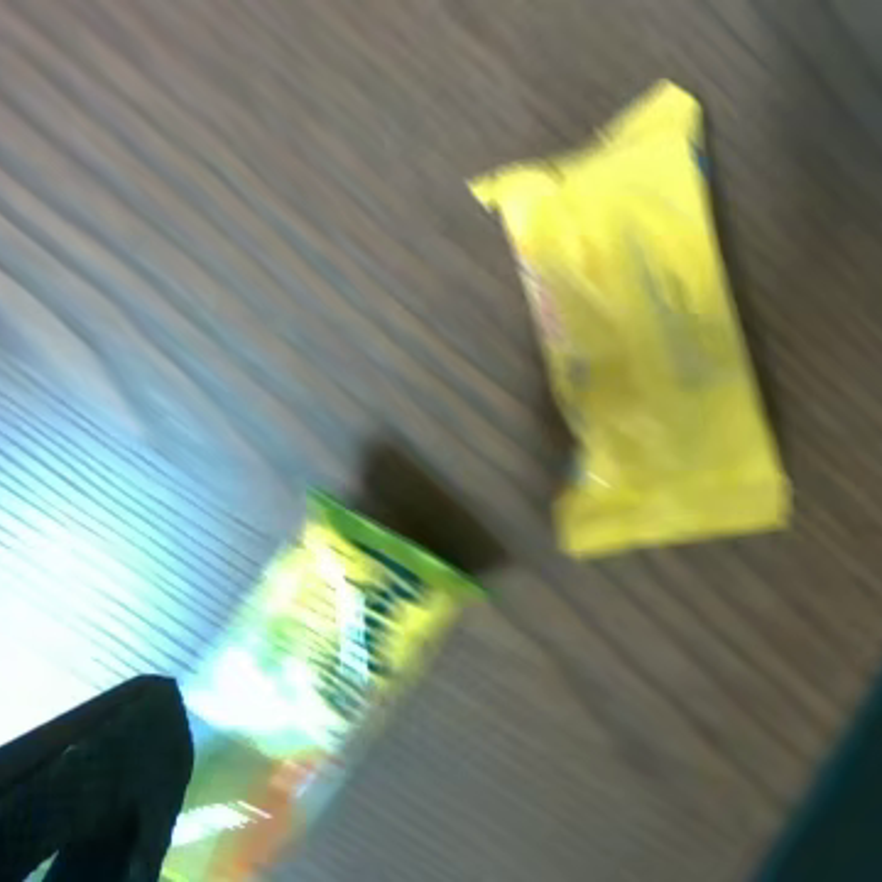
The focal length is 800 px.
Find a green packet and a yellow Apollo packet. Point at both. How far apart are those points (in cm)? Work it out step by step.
Green packet: pixel (327, 645), depth ≈ 19.8 cm
Yellow Apollo packet: pixel (603, 207), depth ≈ 19.6 cm
Offset in the image plane ≈ 12.9 cm
Depth offset = 19.8 − 19.6 = 0.2 cm
Straight-line distance = √(offset in the image plane² + depth offset²) = √(12.9² + 0.2²) = 12.9 cm
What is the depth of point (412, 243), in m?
0.219
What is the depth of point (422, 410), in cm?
22.3
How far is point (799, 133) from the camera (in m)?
0.235
